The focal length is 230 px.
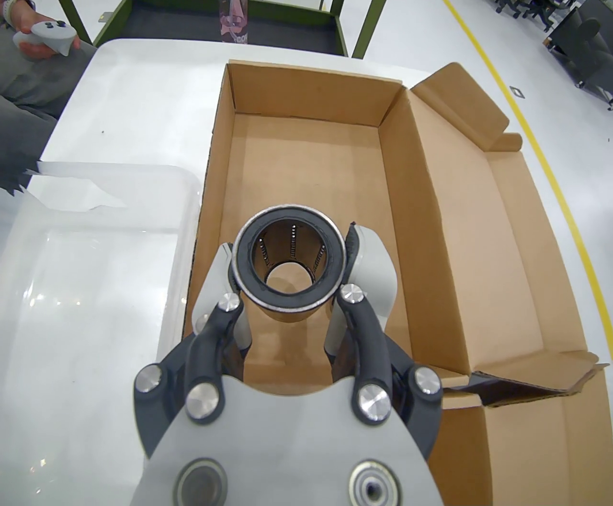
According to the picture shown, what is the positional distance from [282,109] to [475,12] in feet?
11.459

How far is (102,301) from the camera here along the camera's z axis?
21.6cm

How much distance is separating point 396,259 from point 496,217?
0.173 metres

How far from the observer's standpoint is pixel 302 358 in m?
0.217

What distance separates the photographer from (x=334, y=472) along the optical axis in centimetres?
4.6

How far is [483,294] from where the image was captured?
20.3cm

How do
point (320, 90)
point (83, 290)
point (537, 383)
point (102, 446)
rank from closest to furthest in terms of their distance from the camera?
point (537, 383)
point (102, 446)
point (83, 290)
point (320, 90)

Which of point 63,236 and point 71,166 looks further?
point 63,236

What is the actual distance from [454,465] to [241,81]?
0.438m

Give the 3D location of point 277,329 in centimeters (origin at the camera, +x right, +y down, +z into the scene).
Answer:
(-2.1, 8.4, 22.3)

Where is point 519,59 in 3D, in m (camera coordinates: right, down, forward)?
(2.105, -1.747, 1.892)

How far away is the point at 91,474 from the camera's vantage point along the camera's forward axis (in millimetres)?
169

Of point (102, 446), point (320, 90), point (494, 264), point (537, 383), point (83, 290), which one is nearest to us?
point (537, 383)

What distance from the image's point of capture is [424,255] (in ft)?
0.737

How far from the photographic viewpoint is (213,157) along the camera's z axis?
0.214 meters

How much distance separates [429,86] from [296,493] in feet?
1.216

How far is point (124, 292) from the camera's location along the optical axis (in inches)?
8.71

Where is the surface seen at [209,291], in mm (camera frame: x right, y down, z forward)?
(-38, 20, 98)

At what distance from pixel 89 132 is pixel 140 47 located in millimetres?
179

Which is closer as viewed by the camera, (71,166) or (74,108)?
(71,166)

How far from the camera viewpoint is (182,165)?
0.910 ft

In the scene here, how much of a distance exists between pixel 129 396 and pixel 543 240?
1.770 ft
